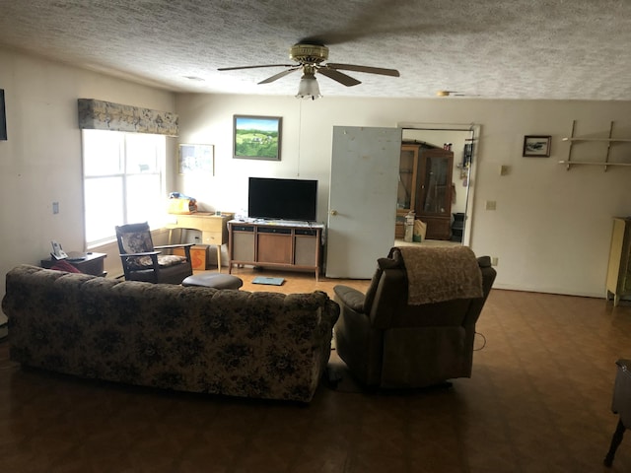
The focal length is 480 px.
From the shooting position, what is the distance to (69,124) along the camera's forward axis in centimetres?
471

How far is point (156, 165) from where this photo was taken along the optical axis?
6637mm

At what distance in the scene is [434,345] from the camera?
325 centimetres

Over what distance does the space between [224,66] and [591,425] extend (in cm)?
400

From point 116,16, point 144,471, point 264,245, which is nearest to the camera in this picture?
point 144,471

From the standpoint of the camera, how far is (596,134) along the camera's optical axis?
5.92 metres

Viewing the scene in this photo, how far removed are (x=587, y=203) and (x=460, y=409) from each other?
4102 millimetres

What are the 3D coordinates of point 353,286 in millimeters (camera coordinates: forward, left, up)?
(6113, -483, -633)

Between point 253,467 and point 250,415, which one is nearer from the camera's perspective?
point 253,467

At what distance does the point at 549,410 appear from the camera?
3.19 m

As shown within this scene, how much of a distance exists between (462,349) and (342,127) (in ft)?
11.8

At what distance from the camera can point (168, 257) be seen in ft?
17.1

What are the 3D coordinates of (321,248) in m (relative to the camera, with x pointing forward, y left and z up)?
(6.46, -0.09, -0.17)

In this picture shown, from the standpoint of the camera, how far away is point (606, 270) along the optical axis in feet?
19.9

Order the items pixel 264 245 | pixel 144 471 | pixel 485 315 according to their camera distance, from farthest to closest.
pixel 264 245
pixel 485 315
pixel 144 471

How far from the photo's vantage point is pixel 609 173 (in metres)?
5.96

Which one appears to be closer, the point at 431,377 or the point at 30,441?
the point at 30,441

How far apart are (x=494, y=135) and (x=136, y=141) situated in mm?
4594

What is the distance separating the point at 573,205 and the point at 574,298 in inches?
46.2

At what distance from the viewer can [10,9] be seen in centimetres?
277

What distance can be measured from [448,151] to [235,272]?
491 cm

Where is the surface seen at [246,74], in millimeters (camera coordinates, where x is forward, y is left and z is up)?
(4797, 684, 1618)

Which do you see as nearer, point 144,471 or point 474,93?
point 144,471
